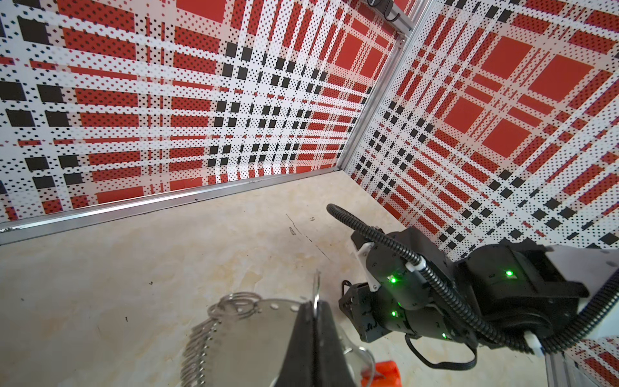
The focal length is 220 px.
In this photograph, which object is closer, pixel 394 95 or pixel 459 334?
pixel 459 334

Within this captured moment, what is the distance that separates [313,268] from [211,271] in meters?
0.193

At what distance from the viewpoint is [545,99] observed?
498mm

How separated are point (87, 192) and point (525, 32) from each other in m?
0.957

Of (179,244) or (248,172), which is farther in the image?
(248,172)

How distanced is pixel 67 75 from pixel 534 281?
570mm

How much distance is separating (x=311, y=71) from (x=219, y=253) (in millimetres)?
434

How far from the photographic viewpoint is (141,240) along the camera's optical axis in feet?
1.174

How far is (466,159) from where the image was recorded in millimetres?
620

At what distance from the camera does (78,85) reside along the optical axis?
0.292 m

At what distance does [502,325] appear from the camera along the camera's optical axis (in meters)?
0.195

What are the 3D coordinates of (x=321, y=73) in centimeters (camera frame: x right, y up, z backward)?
(2.0, 28.1, -55.5)

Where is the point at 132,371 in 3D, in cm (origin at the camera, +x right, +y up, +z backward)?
(-20.8, -19.1, -24.7)

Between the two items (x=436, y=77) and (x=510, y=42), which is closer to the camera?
(x=510, y=42)

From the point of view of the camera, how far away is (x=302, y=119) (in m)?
0.619

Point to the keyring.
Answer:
(234, 306)

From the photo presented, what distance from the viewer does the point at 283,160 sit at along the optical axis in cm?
68.1

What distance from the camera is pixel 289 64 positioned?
48.1 centimetres
